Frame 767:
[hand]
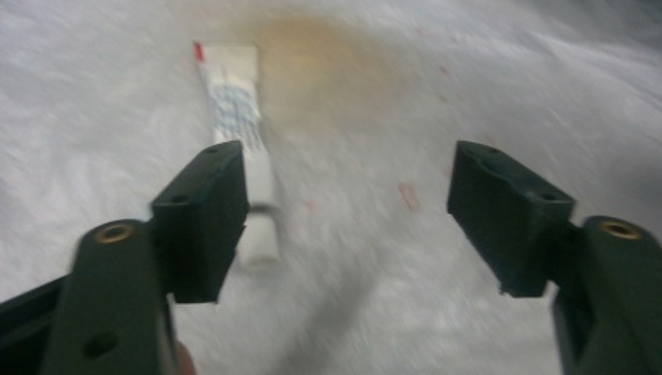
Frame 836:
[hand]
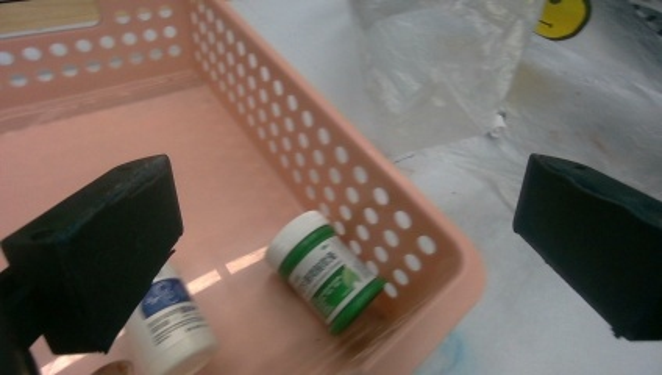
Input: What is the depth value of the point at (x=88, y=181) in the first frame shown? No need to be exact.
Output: Around 13 cm.
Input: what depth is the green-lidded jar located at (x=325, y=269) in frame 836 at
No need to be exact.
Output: Looks like 16 cm.
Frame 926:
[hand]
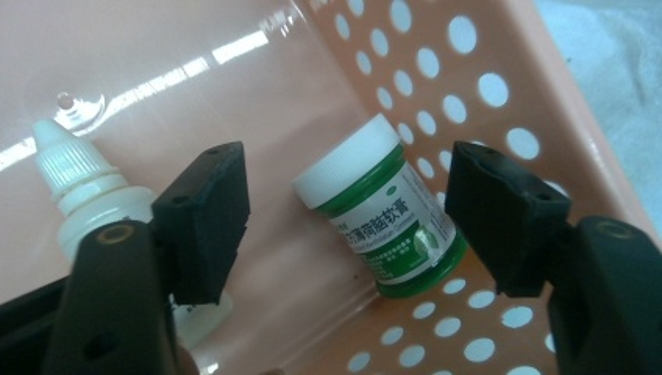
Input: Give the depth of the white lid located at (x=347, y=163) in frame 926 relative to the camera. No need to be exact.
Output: 10 cm, roughly.
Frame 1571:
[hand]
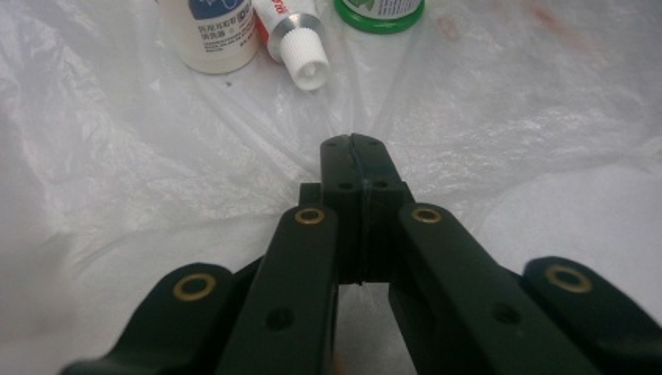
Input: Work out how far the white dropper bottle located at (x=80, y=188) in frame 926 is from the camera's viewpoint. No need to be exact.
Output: Its depth is about 10 cm.
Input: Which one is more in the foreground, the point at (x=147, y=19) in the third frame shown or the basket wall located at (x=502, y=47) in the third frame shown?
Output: Looks like the basket wall located at (x=502, y=47) in the third frame shown.
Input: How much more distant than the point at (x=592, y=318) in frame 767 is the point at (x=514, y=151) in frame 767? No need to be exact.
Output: Approximately 12 cm.
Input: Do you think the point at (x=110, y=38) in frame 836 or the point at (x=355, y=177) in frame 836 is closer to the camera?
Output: The point at (x=355, y=177) in frame 836 sits closer.
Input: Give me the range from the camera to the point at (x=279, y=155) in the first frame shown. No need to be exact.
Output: About 15 cm from the camera.
